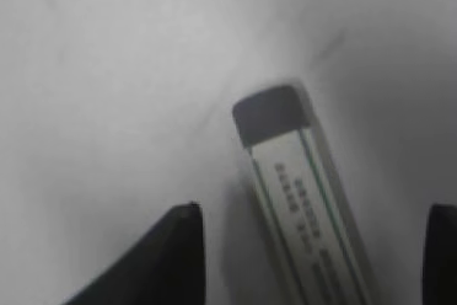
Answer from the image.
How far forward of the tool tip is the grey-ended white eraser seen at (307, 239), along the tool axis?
11mm in the pointing direction.
